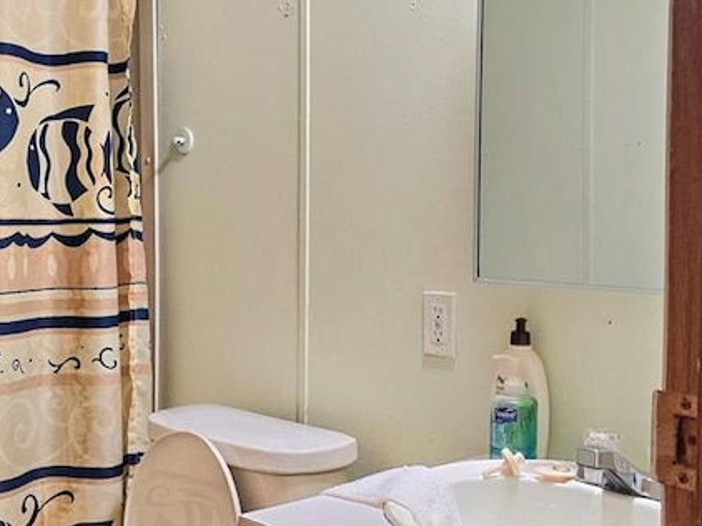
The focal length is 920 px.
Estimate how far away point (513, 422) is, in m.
1.507
